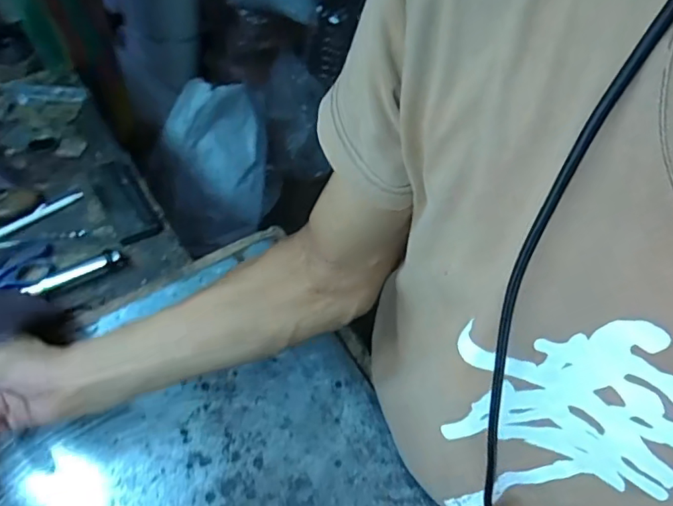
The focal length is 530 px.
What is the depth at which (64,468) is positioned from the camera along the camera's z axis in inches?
20.00

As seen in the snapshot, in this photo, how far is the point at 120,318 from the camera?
594 mm

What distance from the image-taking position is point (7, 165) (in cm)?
80.0

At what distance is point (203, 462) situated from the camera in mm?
515

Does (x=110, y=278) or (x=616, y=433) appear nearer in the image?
(x=616, y=433)

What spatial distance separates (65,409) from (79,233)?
1.035 feet

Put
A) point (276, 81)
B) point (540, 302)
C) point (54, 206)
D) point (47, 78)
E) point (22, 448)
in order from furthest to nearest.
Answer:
point (276, 81) → point (47, 78) → point (54, 206) → point (22, 448) → point (540, 302)

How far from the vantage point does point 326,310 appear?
0.428 m

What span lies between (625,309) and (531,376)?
7.9cm

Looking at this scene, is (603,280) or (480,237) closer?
(603,280)

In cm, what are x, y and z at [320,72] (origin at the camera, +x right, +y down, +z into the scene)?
(-5.1, -58.7, 173.5)

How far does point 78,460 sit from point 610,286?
19.57 inches

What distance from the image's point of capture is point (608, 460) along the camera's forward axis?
0.284 metres

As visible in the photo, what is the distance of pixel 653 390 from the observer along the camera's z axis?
0.770ft

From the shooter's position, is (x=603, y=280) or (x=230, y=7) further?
(x=230, y=7)

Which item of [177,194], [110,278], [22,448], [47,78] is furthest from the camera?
[177,194]

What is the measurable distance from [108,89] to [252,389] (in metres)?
1.421

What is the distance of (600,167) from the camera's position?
0.198m

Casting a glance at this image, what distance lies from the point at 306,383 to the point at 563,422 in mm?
309

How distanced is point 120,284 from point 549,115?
1.853 ft

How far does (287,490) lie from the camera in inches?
19.79

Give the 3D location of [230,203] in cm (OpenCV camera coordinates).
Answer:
(-28.1, -13.2, 141.3)

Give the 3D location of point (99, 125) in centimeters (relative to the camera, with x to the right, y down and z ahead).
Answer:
(-38.4, -20.7, 86.7)
